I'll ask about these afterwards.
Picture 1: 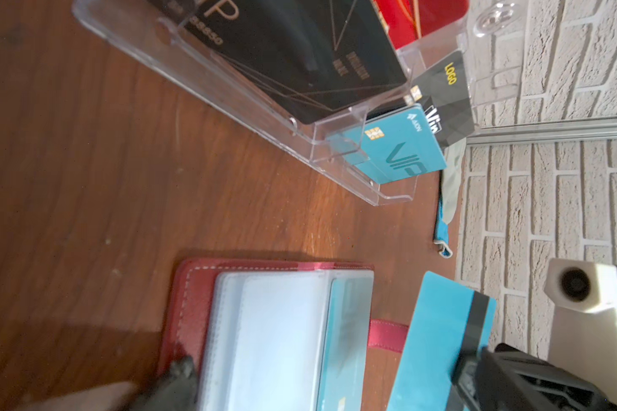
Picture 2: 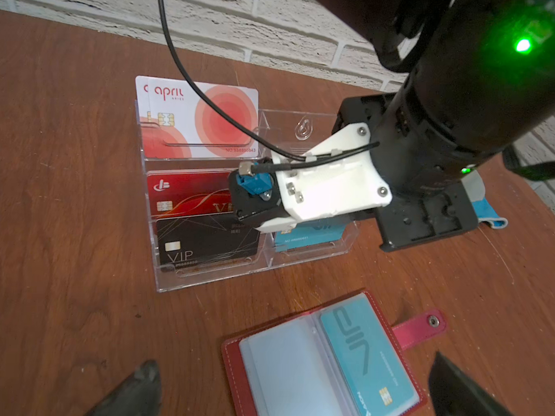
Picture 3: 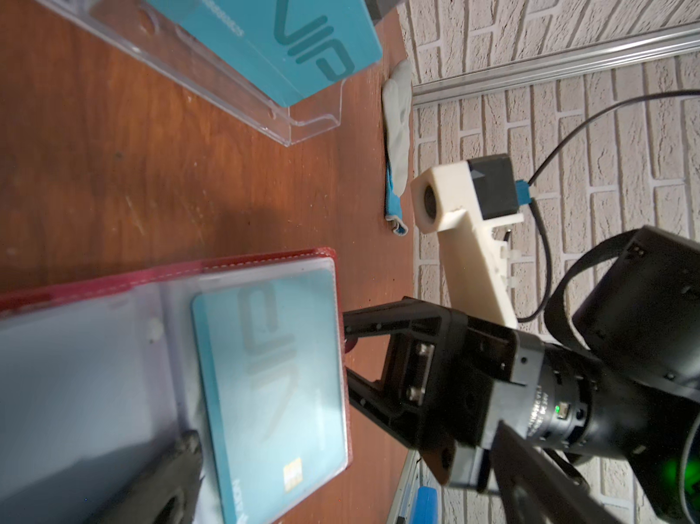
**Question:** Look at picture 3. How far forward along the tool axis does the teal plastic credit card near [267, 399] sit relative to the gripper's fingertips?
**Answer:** 1.0 cm.

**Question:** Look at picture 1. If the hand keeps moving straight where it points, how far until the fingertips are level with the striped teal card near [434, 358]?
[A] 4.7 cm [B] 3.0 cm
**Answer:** [A]

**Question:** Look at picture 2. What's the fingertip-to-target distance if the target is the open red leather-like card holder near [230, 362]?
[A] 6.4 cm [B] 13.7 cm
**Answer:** [B]

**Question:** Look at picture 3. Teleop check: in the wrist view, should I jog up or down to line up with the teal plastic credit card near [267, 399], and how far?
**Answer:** Up: 0.8 cm.

